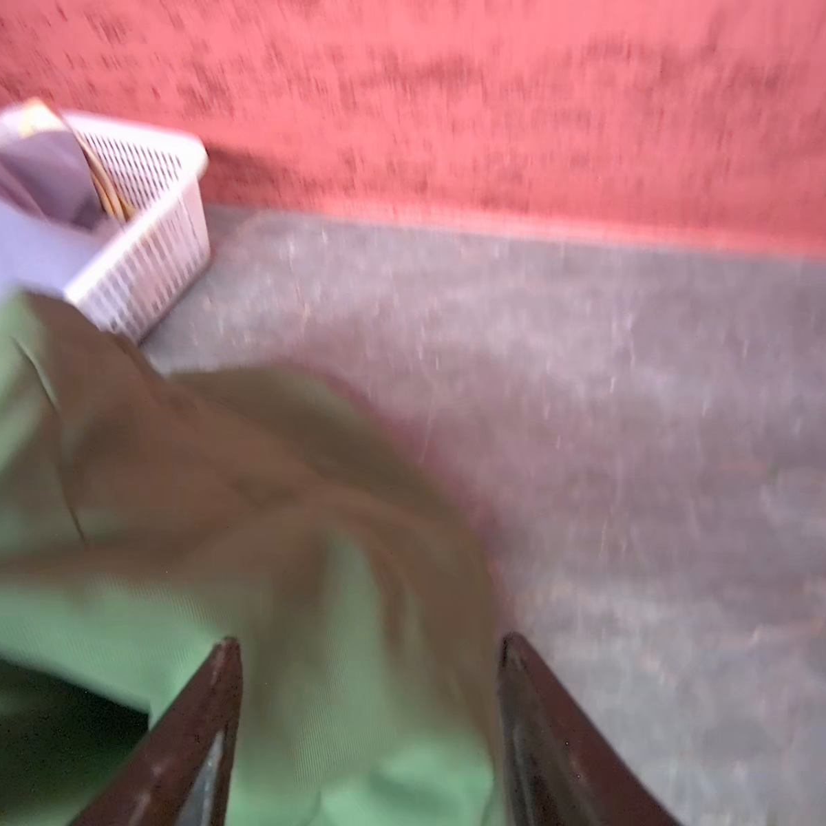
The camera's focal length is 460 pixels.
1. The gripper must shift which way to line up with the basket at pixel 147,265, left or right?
left
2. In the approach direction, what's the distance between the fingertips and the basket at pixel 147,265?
about 36.3 centimeters
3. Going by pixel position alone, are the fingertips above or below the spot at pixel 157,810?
above
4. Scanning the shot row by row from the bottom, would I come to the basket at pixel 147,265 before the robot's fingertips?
no
